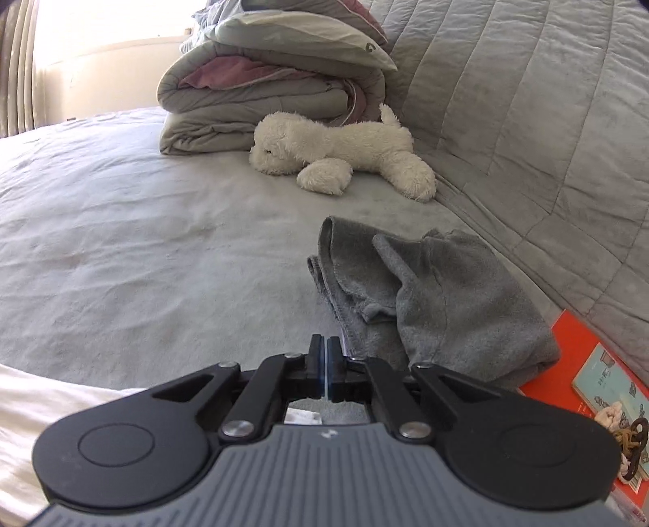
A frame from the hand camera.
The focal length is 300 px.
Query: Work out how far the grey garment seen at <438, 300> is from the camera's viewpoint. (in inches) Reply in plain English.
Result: In this image, the depth of the grey garment seen at <438, 300> is roughly 8.2 inches.
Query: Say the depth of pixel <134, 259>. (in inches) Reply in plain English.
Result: Seen from the camera, pixel <134, 259> lies at a depth of 10.6 inches.
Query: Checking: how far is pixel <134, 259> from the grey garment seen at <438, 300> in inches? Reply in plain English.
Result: Pixel <134, 259> and the grey garment seen at <438, 300> are 11.4 inches apart.
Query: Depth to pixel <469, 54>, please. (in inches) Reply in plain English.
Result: As far as I can tell, pixel <469, 54> is 17.9 inches from the camera.
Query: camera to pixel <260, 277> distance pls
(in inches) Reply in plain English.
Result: The picture puts pixel <260, 277> at a depth of 11.0 inches.
